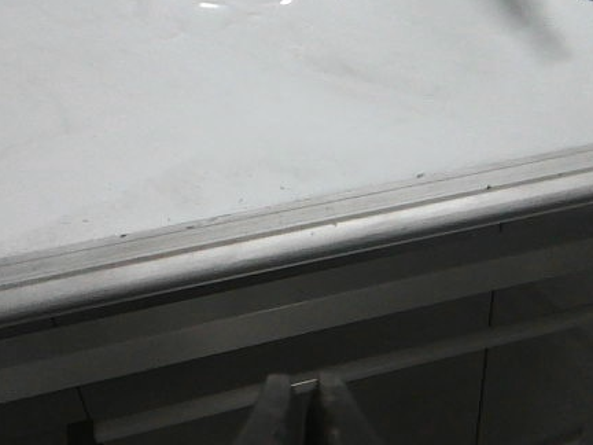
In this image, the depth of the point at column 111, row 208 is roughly 9.4 in.
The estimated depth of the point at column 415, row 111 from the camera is 10.2 in.
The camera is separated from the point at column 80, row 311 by 9.0 in.
